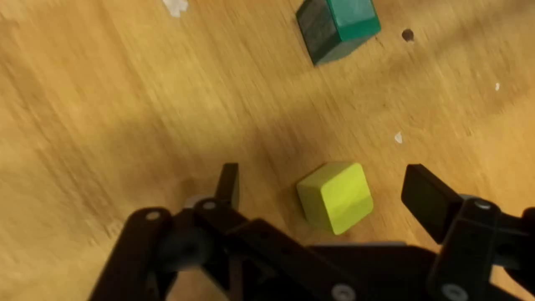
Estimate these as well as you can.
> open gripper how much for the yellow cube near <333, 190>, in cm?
~4.2 cm.
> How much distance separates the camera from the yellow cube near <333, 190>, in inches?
~6.5 in.
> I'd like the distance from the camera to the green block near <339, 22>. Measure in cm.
~16.7 cm.
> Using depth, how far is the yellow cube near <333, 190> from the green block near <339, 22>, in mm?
~92 mm.
